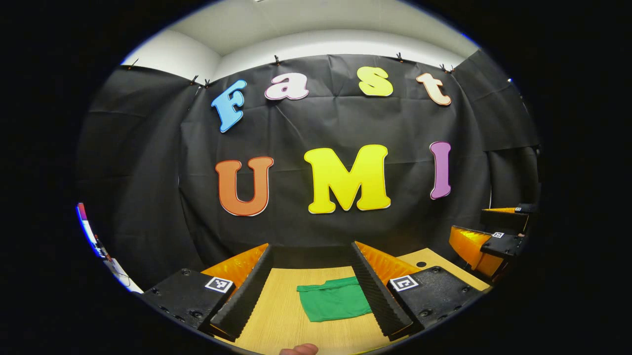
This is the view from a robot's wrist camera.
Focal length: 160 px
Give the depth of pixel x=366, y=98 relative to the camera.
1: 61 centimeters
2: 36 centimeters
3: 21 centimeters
1
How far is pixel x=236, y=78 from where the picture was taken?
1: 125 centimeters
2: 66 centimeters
2
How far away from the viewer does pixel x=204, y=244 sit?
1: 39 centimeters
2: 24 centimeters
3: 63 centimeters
3
